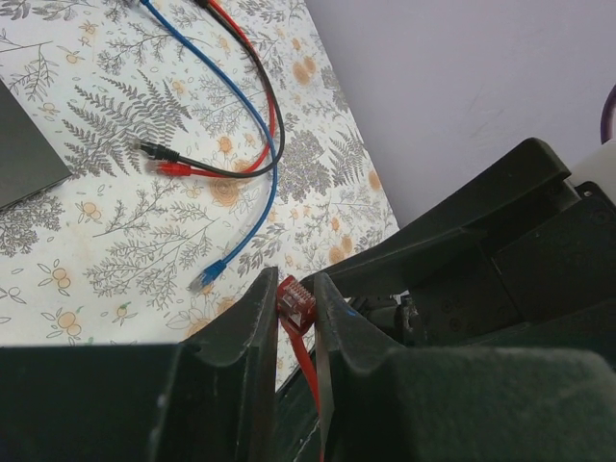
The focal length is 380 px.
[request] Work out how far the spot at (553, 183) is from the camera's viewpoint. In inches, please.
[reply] 5.9
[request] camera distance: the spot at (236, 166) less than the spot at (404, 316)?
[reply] yes
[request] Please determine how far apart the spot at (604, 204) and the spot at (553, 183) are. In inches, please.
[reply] 0.7
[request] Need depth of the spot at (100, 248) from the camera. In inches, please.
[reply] 12.7
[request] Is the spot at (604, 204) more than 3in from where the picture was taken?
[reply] yes
